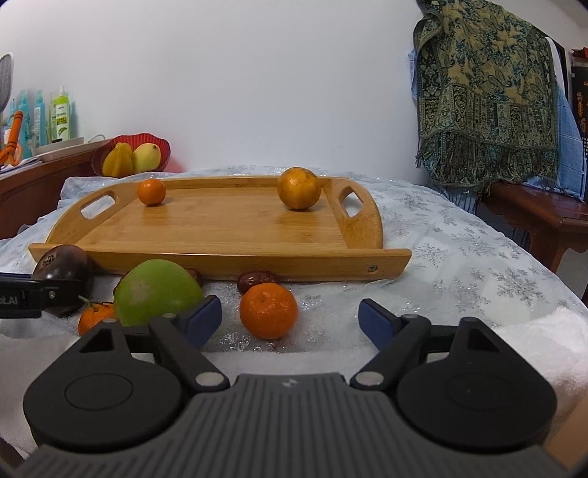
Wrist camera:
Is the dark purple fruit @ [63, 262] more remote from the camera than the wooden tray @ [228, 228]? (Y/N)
N
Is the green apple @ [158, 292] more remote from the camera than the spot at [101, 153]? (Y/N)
N
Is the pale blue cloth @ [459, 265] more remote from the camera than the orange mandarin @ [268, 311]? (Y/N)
Y
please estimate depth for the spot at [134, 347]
7.9 cm
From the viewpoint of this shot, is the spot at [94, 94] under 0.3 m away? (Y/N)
N
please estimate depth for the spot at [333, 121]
70.3 cm
